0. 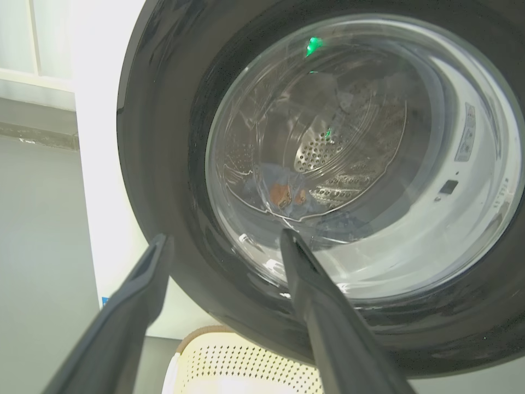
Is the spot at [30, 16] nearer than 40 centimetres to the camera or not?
no
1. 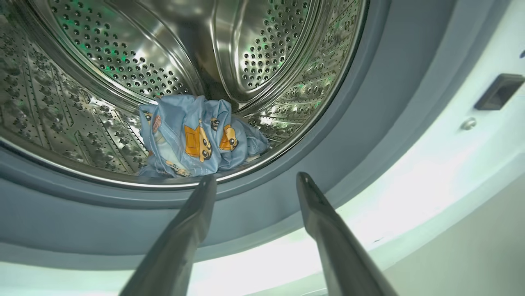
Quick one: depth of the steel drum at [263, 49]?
38.4 centimetres
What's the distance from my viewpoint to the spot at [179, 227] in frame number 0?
31.2 centimetres
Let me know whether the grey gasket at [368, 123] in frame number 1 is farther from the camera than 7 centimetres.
yes
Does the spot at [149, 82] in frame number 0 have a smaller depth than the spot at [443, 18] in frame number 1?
no
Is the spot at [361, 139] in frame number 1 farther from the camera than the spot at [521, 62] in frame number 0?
no
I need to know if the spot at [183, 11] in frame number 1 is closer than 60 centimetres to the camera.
yes
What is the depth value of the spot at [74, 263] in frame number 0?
58.1 centimetres
